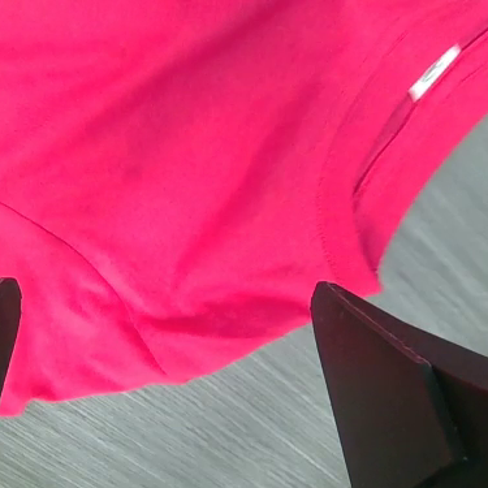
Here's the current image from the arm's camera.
<question>If the gripper's fingertips can travel only 10 cm, is the small white label out of reach?</question>
<answer>yes</answer>
<question>In the wrist camera image, does the small white label need to be moved right or left to be at the red cloth seen at (154,119)?</question>
<answer>left</answer>
